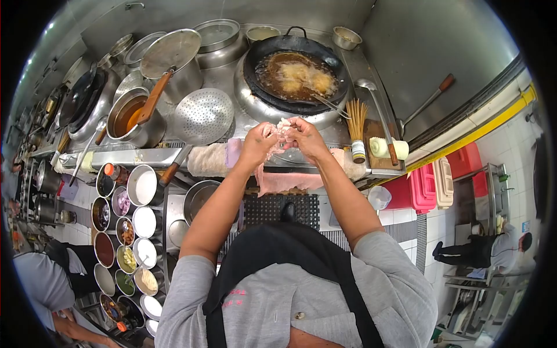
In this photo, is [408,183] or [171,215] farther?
[171,215]

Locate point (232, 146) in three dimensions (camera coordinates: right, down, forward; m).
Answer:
(-0.134, -0.100, 0.548)

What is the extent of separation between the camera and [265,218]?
4.320 ft

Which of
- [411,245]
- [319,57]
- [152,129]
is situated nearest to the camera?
[152,129]

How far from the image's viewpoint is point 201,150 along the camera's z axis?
61.3 centimetres

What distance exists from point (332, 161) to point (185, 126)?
1.923 ft

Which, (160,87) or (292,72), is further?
(292,72)

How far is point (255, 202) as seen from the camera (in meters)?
1.34

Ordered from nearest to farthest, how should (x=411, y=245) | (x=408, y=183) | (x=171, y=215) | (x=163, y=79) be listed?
1. (x=163, y=79)
2. (x=408, y=183)
3. (x=171, y=215)
4. (x=411, y=245)

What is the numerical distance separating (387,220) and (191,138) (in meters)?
1.65

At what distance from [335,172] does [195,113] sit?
1.994 feet

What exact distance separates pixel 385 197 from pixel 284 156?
0.79 meters

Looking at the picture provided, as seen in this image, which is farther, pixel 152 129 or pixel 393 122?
pixel 393 122

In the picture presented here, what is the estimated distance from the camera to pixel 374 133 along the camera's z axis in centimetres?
69.7

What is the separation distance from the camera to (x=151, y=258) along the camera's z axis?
0.50 meters

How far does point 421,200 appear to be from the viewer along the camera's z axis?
869 mm

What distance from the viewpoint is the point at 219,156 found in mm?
615

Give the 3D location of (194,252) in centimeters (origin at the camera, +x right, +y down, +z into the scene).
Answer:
(-17.1, 15.6, 32.6)

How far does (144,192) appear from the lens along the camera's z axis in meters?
0.54

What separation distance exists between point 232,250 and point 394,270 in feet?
0.86

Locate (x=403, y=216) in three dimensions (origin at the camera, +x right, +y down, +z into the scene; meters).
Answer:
(1.252, 0.371, 1.389)

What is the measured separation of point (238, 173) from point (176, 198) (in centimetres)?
95.0

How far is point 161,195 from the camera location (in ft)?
1.89
